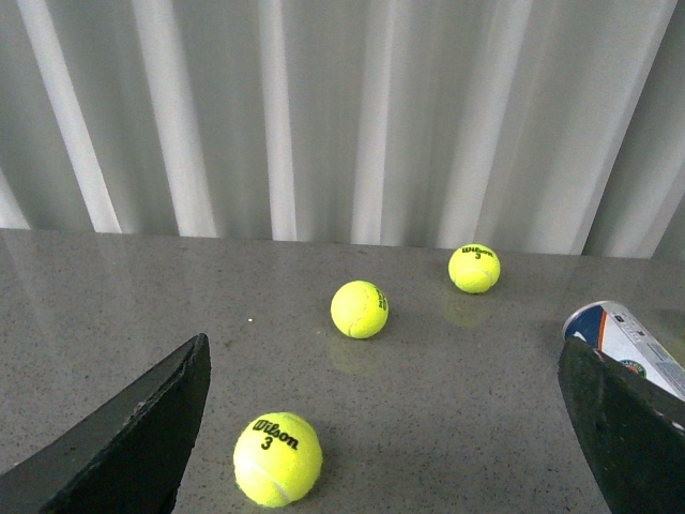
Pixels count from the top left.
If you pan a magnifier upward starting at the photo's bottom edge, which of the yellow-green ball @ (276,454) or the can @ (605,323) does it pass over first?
the yellow-green ball
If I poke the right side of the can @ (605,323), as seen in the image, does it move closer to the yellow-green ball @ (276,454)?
yes
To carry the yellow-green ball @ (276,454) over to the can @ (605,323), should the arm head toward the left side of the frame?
no
